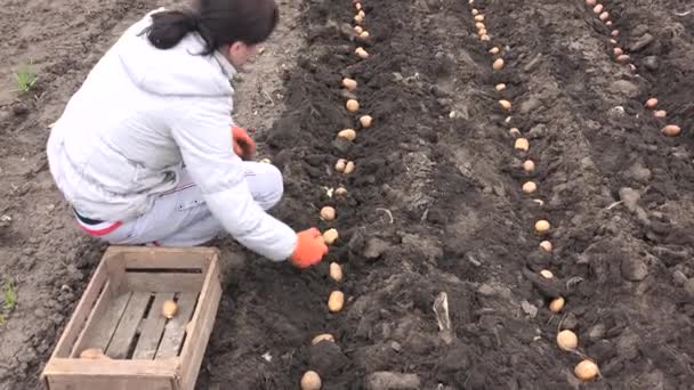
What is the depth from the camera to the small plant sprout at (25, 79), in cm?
460.2
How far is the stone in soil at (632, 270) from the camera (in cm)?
313.1
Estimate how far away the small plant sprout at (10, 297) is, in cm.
313.6
